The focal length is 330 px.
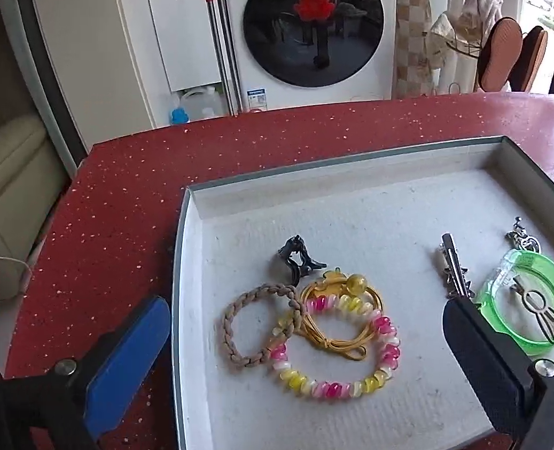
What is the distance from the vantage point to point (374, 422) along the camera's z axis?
148mm

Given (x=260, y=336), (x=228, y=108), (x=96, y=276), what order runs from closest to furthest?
(x=260, y=336) < (x=96, y=276) < (x=228, y=108)

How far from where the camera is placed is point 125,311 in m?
0.222

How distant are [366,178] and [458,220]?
8.3cm

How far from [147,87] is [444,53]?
3.084ft

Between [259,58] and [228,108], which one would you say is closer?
[259,58]

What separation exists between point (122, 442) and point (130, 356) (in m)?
0.131

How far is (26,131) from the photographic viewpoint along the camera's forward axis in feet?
2.542

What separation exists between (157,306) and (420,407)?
0.145 meters

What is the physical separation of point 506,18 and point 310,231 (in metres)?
0.868

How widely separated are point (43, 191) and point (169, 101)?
56.6 cm

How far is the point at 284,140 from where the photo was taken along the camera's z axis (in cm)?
34.6

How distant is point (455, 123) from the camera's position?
1.099 feet

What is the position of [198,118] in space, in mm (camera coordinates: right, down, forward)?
(-290, -382, 1131)

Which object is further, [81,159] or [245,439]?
[81,159]

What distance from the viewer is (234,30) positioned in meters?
0.988

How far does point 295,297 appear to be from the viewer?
7.62 inches

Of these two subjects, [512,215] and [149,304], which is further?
[512,215]

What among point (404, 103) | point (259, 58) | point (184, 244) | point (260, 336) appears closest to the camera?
point (260, 336)

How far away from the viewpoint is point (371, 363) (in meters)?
0.170

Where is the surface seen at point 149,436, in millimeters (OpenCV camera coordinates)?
(-79, 127, 158)

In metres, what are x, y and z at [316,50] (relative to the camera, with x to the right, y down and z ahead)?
(0.133, -0.621, 1.056)

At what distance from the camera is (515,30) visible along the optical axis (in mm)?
594
